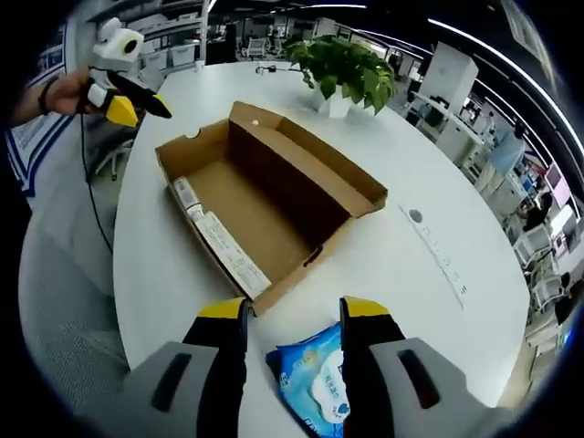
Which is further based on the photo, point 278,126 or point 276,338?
point 278,126

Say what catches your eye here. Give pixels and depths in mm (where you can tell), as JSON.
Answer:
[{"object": "box", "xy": [275, 195], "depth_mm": 326}, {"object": "plant", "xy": [347, 69], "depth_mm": 416}, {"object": "pack", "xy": [312, 382]}]

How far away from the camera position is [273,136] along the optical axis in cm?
35.8

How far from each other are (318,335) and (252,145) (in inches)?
11.76

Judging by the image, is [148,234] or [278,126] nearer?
[148,234]

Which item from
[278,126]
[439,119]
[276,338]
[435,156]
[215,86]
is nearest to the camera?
[276,338]

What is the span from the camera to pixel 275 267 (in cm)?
25.8

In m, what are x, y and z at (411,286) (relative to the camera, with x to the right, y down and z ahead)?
(0.207, 0.122, 0.272)

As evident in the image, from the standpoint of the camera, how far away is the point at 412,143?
636 mm

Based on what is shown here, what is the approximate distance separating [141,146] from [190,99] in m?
0.333

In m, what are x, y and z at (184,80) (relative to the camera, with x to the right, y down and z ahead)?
(-0.621, -0.779, 0.771)

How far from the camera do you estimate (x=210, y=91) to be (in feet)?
2.106

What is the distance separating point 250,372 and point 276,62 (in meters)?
1.797

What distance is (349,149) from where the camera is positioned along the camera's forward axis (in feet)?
1.580

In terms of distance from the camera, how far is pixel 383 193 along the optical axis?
0.325 meters

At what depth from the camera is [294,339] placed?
0.206 m

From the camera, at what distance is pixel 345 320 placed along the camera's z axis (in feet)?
0.270

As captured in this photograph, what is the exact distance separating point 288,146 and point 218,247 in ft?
0.777
